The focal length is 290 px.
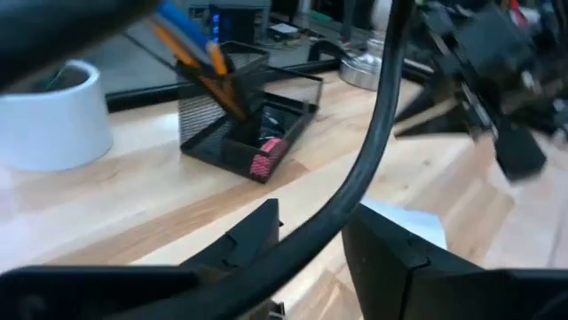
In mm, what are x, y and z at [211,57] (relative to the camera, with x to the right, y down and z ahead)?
(-60, -85, 231)

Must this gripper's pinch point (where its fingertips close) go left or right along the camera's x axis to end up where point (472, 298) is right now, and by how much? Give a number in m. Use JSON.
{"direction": "right", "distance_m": 0.017}

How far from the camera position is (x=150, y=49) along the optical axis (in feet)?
10.117

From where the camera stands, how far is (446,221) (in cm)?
29.0

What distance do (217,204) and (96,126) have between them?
14.1cm

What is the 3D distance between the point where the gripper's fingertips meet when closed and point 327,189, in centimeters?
19.5

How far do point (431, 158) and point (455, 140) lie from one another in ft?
0.316

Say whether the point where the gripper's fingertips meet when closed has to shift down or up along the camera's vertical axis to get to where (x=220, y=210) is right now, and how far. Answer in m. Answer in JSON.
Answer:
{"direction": "down", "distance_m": 0.023}

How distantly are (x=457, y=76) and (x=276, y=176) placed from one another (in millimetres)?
205

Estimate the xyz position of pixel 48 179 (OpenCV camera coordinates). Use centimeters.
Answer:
(-21.1, 1.4, 25.3)

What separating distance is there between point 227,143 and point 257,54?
0.116m

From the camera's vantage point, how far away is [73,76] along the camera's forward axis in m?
0.264

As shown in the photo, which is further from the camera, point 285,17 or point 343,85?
point 285,17

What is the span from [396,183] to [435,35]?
160 mm

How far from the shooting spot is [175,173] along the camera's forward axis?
28.5 cm

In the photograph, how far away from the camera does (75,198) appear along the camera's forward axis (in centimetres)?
24.0

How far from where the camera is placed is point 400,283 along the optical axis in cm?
6.1

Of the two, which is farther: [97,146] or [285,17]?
[285,17]

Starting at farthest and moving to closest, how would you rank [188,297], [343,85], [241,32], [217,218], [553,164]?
[241,32] → [343,85] → [553,164] → [217,218] → [188,297]

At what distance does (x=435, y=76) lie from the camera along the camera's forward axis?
0.288 meters

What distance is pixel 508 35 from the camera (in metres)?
0.209

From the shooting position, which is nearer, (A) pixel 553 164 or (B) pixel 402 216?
(B) pixel 402 216

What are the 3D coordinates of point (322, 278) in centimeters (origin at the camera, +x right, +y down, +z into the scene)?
(2.8, 8.7, 21.5)

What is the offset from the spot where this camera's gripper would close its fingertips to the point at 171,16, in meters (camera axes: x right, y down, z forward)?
(-0.090, -0.122, 0.090)

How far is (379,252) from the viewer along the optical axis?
2.80 inches

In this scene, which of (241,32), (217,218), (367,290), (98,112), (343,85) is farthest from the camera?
(241,32)

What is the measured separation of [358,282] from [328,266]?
146 mm
